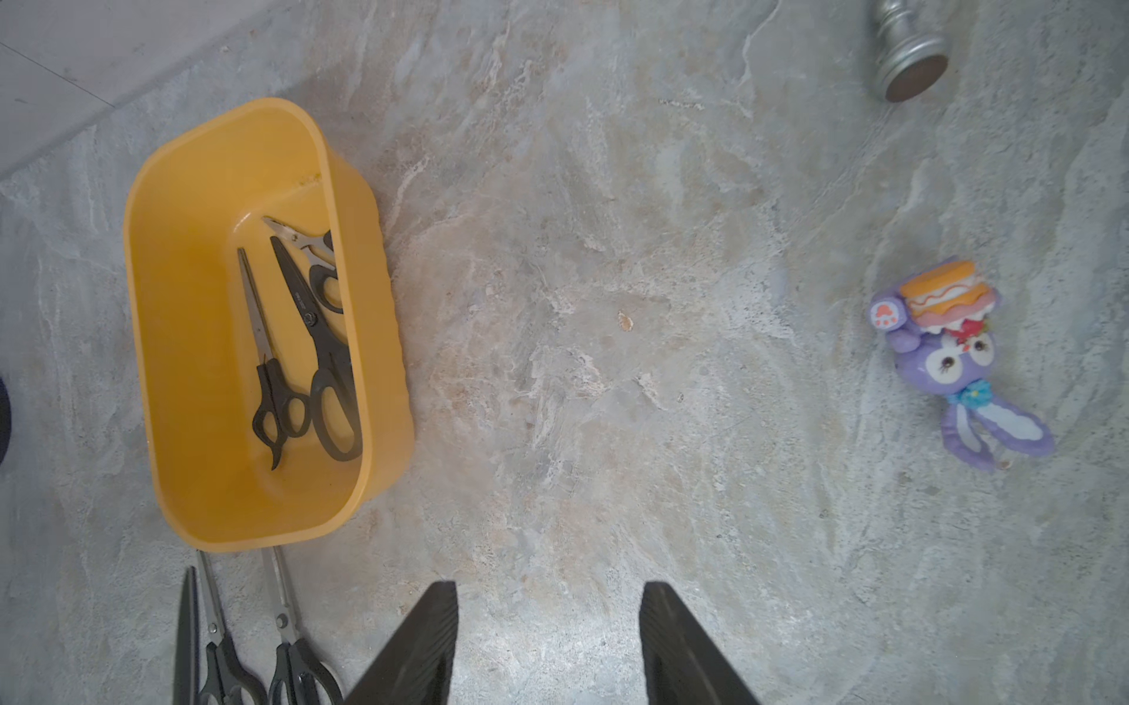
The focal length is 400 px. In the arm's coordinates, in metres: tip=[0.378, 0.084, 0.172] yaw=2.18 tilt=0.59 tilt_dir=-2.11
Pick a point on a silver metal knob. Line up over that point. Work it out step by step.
Silver metal knob: at (909, 60)
Going straight down, the gripper lands at: (616, 477)
Error right in the image ~ 0.145 m
Error up in the image ~ 0.199 m
Image right, in the arm's axes = (cos(yaw), sin(yaw)) = (cos(2.18), sin(2.18)) = (-0.572, 0.820)
Image up, in the arm's axes = (-sin(yaw), cos(yaw)) = (-0.820, -0.572)
Move = error right * image right + error up * image up = 0.145 * (-0.572, 0.820) + 0.199 * (-0.820, -0.572) = (-0.246, 0.005) m
Target = tip + move = (0.378, 0.084) + (-0.246, 0.005) = (0.132, 0.089) m
Length of the move = sqrt((-0.246)**2 + 0.005**2) = 0.246 m
Lined up before moving (within 0.02 m)? 0.246 >= 0.02, so no
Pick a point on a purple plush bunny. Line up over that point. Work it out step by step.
Purple plush bunny: at (954, 359)
Going straight down, the gripper lands at: (616, 477)
Error right in the image ~ 0.158 m
Error up in the image ~ 0.064 m
Image right, in the arm's axes = (cos(yaw), sin(yaw)) = (cos(2.18), sin(2.18)) = (-0.572, 0.820)
Image up, in the arm's axes = (-sin(yaw), cos(yaw)) = (-0.820, -0.572)
Move = error right * image right + error up * image up = 0.158 * (-0.572, 0.820) + 0.064 * (-0.820, -0.572) = (-0.143, 0.093) m
Target = tip + move = (0.378, 0.084) + (-0.143, 0.093) = (0.235, 0.177) m
Length of the move = sqrt((-0.143)**2 + 0.093**2) = 0.171 m
Lined up before moving (within 0.02 m)? 0.171 >= 0.02, so no
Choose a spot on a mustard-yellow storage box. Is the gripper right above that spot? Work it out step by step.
Mustard-yellow storage box: at (183, 306)
Going straight down, the gripper lands at: (616, 477)
Error right in the image ~ -0.308 m
Error up in the image ~ 0.106 m
Image right, in the arm's axes = (cos(yaw), sin(yaw)) = (cos(2.18), sin(2.18)) = (-0.572, 0.820)
Image up, in the arm's axes = (-sin(yaw), cos(yaw)) = (-0.820, -0.572)
Move = error right * image right + error up * image up = -0.308 * (-0.572, 0.820) + 0.106 * (-0.820, -0.572) = (0.089, -0.313) m
Target = tip + move = (0.378, 0.084) + (0.089, -0.313) = (0.467, -0.229) m
Length of the move = sqrt(0.089**2 + (-0.313)**2) = 0.325 m
Lined up (within 0.02 m)? 0.325 >= 0.02, so no
